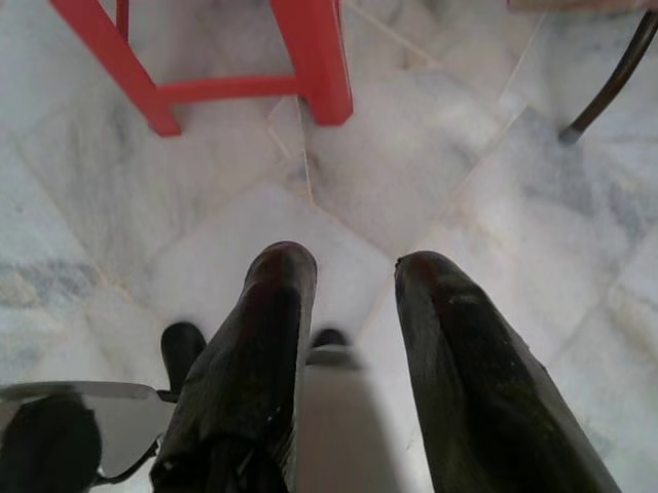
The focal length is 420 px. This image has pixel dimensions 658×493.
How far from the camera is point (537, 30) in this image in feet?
2.326

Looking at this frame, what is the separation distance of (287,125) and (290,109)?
1.14 inches

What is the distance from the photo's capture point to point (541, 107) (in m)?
0.695

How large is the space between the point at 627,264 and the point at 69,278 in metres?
0.912

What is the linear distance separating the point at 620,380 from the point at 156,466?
783 millimetres

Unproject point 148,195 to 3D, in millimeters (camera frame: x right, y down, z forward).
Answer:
(-300, -70, 704)

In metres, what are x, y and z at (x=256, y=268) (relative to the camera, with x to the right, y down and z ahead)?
(-0.015, 0.007, 0.088)

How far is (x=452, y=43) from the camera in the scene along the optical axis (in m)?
0.712

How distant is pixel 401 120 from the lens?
70.1cm

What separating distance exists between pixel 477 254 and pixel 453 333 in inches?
25.46

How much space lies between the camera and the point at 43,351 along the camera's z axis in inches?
26.91

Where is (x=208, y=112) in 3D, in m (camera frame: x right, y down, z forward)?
(-0.202, -0.213, 0.716)

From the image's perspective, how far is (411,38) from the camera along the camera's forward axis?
28.19 inches

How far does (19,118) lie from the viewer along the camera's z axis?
73.1cm

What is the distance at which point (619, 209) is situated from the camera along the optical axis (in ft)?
2.214

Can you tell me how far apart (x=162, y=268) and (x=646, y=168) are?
0.809 m

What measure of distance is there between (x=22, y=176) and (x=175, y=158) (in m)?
0.268

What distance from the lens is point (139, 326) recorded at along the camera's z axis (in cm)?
68.0
